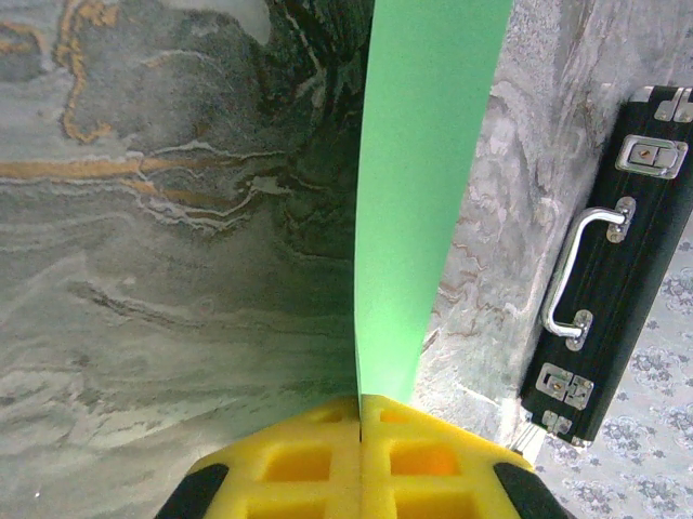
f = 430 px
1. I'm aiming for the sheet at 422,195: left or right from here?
Right.
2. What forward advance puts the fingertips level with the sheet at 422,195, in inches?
1.8 inches.
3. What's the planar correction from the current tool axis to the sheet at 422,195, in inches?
Right 0.7 inches, up 1.5 inches.
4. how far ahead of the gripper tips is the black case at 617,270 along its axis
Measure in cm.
22.7 centimetres.
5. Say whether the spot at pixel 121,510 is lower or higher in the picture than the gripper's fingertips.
Lower.
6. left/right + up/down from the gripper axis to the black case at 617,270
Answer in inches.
Right 8.0 inches, down 3.1 inches.
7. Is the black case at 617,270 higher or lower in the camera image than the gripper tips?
Higher.
